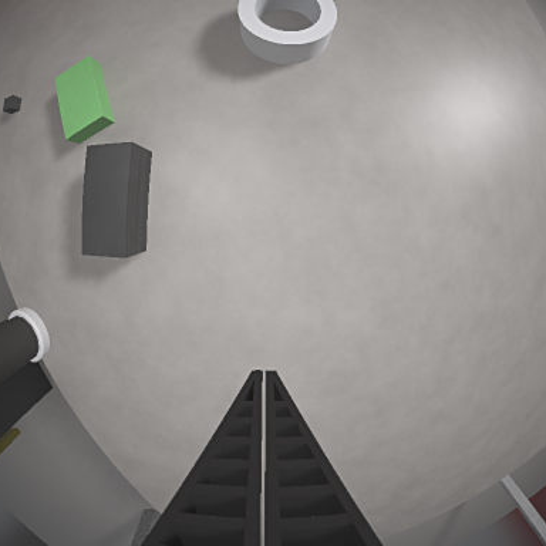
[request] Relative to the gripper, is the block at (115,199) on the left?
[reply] yes
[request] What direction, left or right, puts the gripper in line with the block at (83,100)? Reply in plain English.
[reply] Relative to my fingers, the block at (83,100) is on my left.
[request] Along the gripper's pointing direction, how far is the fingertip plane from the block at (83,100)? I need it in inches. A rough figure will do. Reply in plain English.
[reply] The block at (83,100) lies ahead of the gripper tips, along the gripper axis, by 8in.
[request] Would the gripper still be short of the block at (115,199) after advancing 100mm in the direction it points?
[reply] yes
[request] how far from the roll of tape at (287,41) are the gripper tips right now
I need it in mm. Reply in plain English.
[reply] The Euclidean distance from the gripper fingertips to the roll of tape at (287,41) is 321mm.
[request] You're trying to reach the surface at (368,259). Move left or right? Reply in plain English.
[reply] Measured against the claw, the surface at (368,259) lies right.
